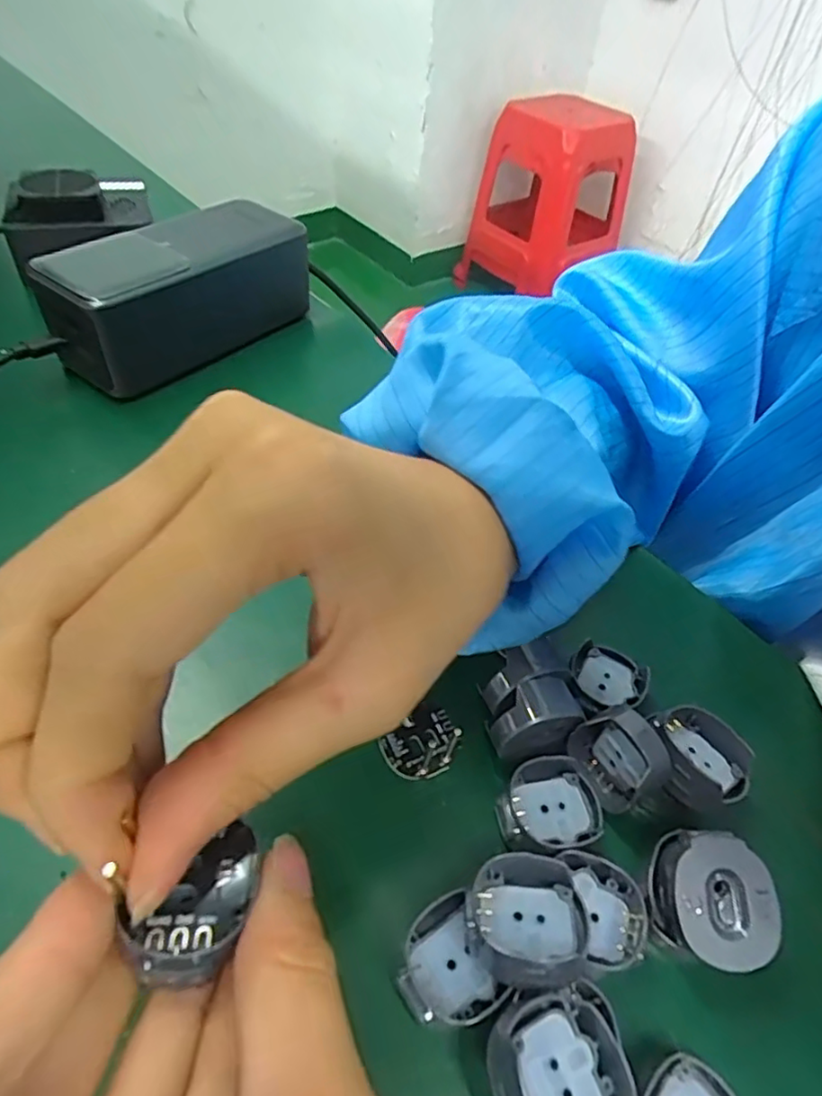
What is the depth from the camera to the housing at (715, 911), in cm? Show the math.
Opposite edges: (720, 831), (720, 971)
Real size parallel to the image plane ≈ 3.6 cm
Size in the image = 971 - 831 = 140 px
Focal length ≈ 610 px
Distance from the camera = focal length · real size / size in the image = 610 · 3.6 / 140 = 15.7 cm
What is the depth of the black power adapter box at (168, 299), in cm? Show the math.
Opposite edges: (44, 322), (307, 242)
Real size parallel to the image plane ≈ 13.9 cm
Size in the image = √((307 - 44)² + (322 - 242)²) = 275 px
Distance from the camera = focal length · real size / size in the image = 610 · 13.9 / 275 = 30.8 cm
